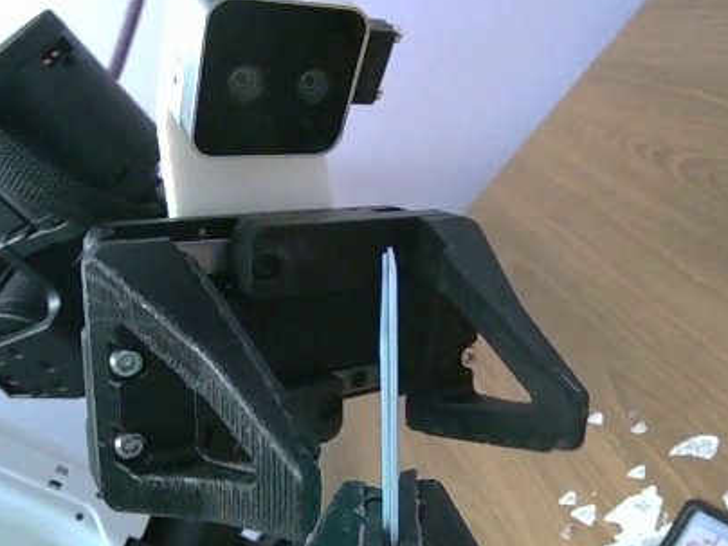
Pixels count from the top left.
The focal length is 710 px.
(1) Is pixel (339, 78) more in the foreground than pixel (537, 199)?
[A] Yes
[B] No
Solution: [A]
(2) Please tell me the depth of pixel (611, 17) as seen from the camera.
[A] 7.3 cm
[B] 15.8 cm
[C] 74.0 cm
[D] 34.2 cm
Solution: [C]
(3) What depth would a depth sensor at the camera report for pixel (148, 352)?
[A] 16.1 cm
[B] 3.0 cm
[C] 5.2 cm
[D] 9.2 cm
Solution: [A]
